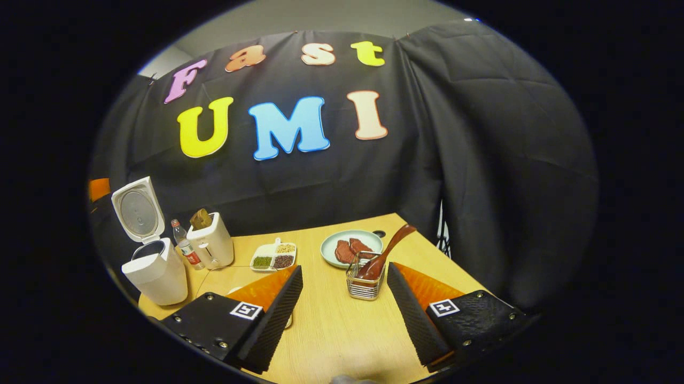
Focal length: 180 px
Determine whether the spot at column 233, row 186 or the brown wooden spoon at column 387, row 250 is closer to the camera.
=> The brown wooden spoon at column 387, row 250.
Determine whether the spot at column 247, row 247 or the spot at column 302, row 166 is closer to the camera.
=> The spot at column 247, row 247.
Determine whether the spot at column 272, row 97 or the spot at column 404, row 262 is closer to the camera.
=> The spot at column 404, row 262.
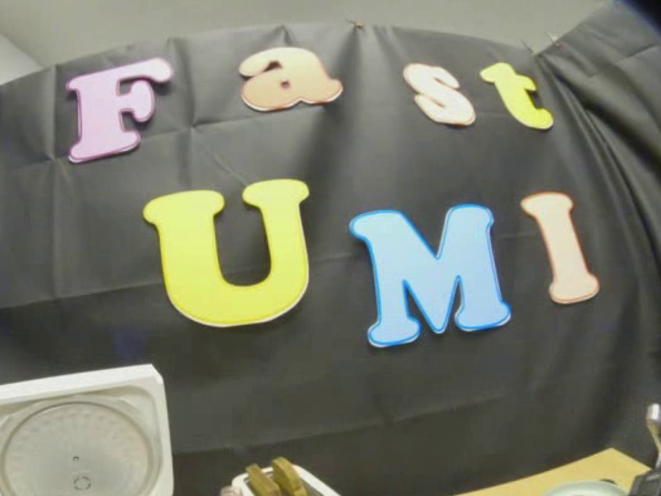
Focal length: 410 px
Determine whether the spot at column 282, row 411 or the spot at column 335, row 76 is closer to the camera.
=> The spot at column 282, row 411.
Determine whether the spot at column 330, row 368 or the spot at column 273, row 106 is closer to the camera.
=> The spot at column 330, row 368.
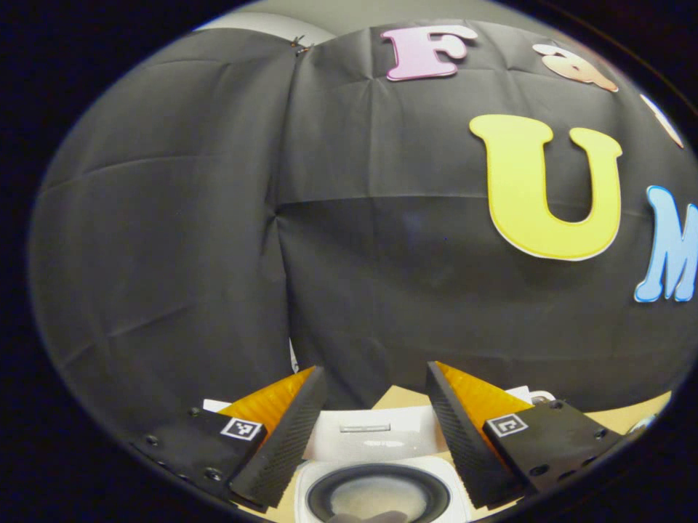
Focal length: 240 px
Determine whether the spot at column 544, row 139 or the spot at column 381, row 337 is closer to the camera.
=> The spot at column 544, row 139.
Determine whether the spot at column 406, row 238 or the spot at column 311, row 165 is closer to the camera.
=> The spot at column 406, row 238.
